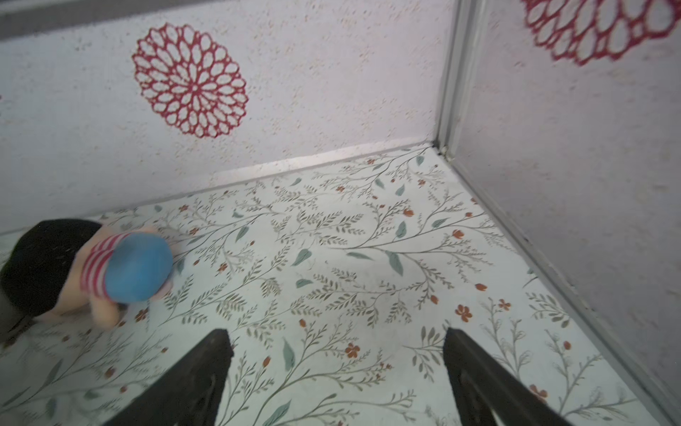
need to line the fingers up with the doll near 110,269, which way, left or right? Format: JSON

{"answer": "left"}

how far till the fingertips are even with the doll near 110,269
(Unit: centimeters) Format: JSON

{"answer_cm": 15.8}

